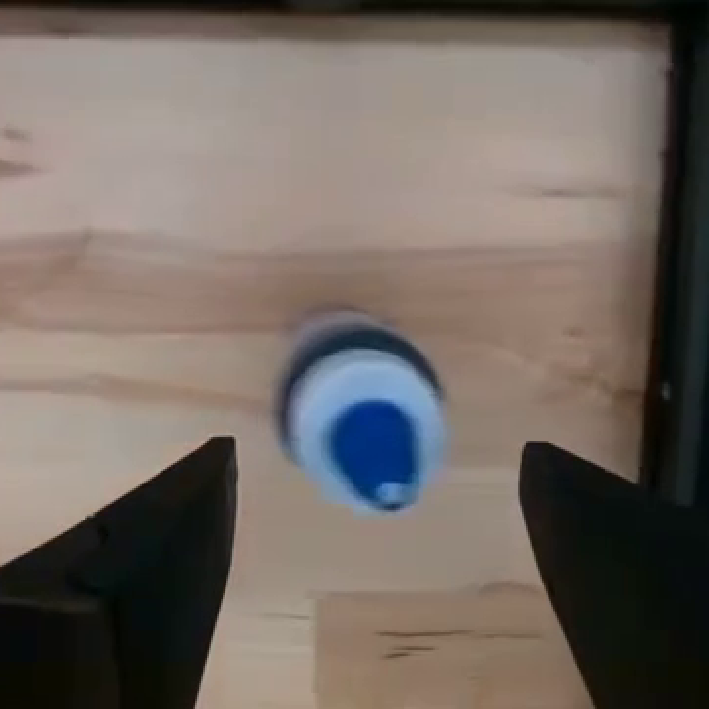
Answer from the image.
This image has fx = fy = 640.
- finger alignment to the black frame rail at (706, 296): 104 millimeters to the right, 6 millimeters up
